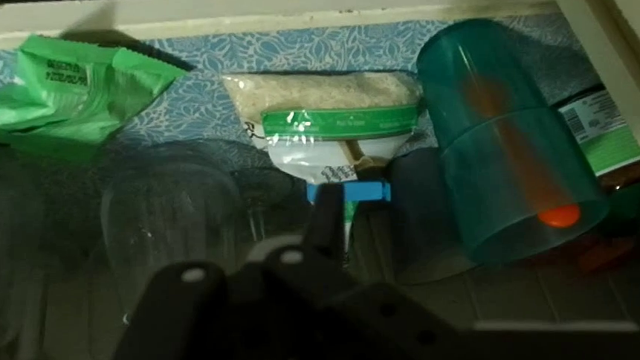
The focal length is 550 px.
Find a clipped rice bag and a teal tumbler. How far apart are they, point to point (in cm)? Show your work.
Clipped rice bag: at (331, 122), depth ≈ 34.8 cm
Teal tumbler: at (526, 196), depth ≈ 28.6 cm
Gap in the image plane ≈ 11.6 cm
Depth gap = 34.8 - 28.6 = 6.2 cm
Distance = √(gap in the image plane² + depth gap²) = √(11.6² + 6.2²) = 13.2 cm
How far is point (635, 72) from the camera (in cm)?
29.8
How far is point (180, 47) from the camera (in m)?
0.304
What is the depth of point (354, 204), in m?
0.384
